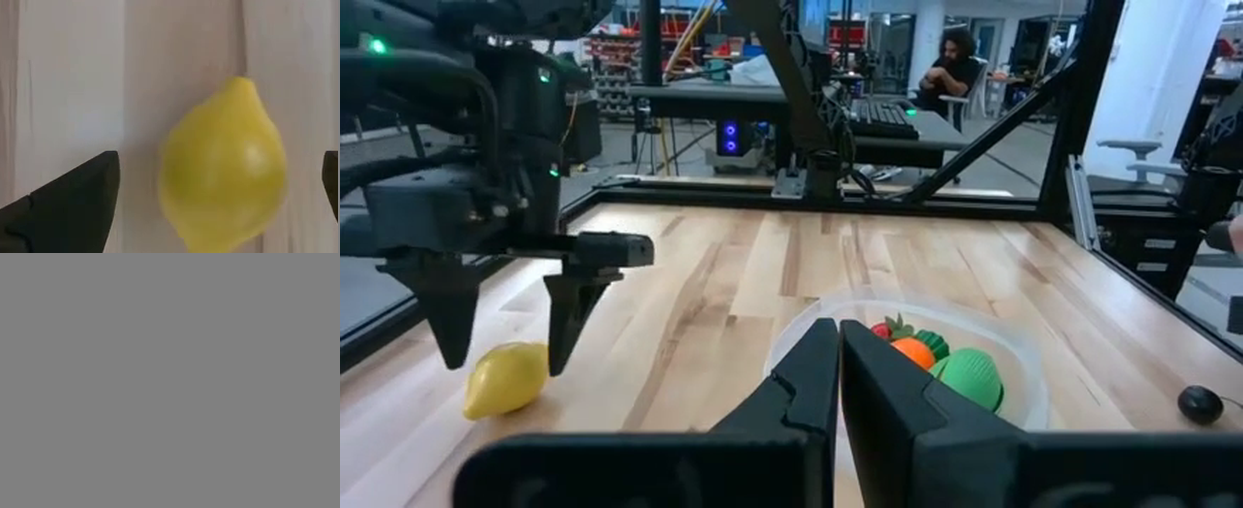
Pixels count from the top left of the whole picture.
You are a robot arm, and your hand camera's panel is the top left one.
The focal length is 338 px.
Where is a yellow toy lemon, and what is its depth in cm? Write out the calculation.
Pixel: (222, 170)
Edge pixels: (187, 113), (261, 233)
Span in the image = √((261 − 187)² + (233 − 113)²) = 141 px
True span ≈ 4.6 cm
Depth = focal length × true span / span in the image = 338 × 4.6 / 141 = 11.0 cm
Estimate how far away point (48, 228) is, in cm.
6.5
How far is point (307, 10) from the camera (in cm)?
14.4
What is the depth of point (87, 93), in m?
0.14
